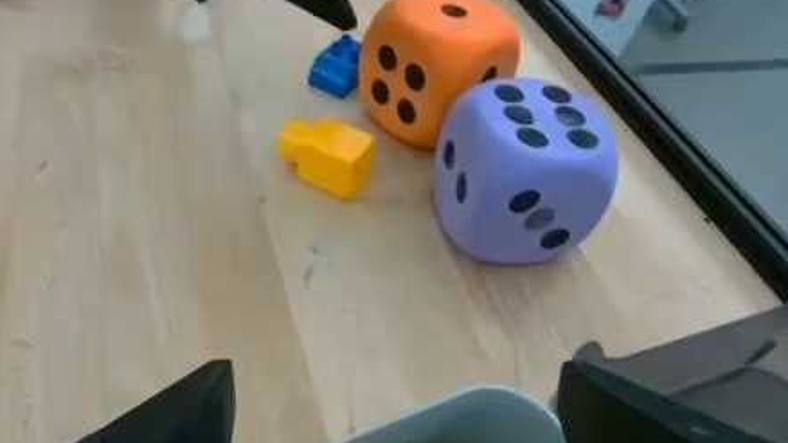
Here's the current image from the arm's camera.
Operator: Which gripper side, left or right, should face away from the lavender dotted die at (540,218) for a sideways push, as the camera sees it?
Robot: left
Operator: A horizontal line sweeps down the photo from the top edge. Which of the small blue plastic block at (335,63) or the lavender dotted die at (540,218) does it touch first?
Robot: the small blue plastic block
